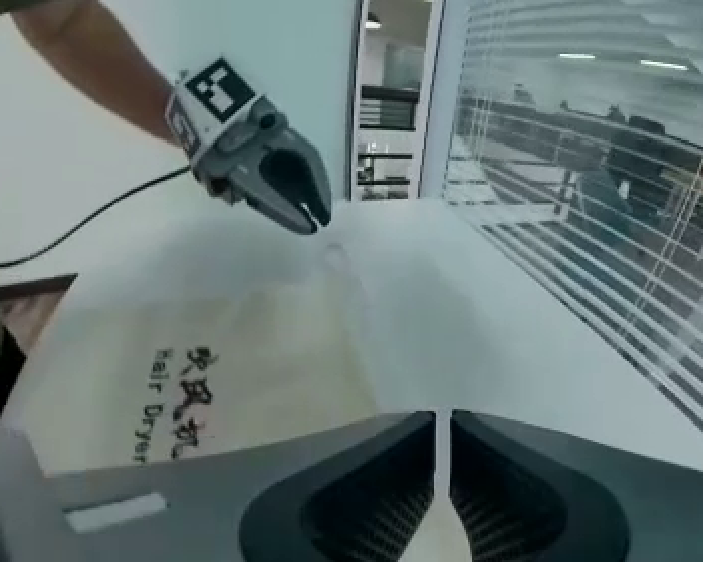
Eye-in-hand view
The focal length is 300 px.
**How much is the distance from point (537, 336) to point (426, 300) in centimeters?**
13.3

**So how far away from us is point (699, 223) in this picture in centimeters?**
15.6

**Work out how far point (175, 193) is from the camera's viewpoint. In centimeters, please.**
130.5

